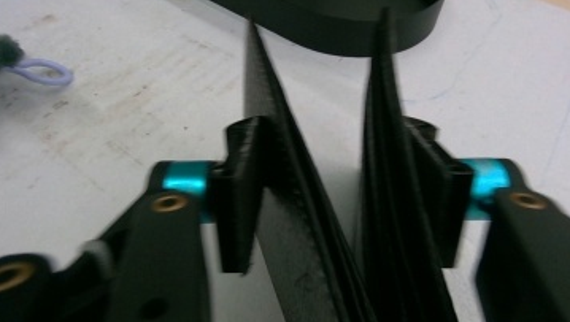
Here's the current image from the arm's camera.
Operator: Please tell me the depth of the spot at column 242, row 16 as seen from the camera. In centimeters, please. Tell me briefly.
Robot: 28.1cm or so.
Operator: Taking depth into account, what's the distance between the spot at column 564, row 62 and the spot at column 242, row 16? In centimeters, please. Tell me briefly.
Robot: Approximately 25.0cm.
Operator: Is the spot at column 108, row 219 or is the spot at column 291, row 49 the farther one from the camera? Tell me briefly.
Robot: The spot at column 291, row 49, by depth.
